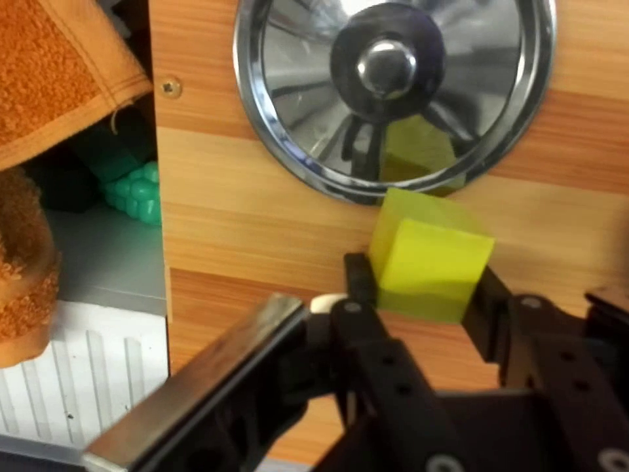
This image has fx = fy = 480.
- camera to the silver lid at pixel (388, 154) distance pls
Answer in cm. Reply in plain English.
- The depth of the silver lid at pixel (388, 154) is 16.7 cm.
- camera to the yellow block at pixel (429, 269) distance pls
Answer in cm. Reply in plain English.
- The depth of the yellow block at pixel (429, 269) is 14.5 cm.
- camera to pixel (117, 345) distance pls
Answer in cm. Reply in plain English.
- The depth of pixel (117, 345) is 23.7 cm.
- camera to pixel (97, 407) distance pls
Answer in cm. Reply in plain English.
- The depth of pixel (97, 407) is 26.1 cm.
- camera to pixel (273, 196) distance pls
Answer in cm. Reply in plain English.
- The depth of pixel (273, 196) is 18.6 cm.
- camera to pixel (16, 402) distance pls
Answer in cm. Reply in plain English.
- The depth of pixel (16, 402) is 26.8 cm.
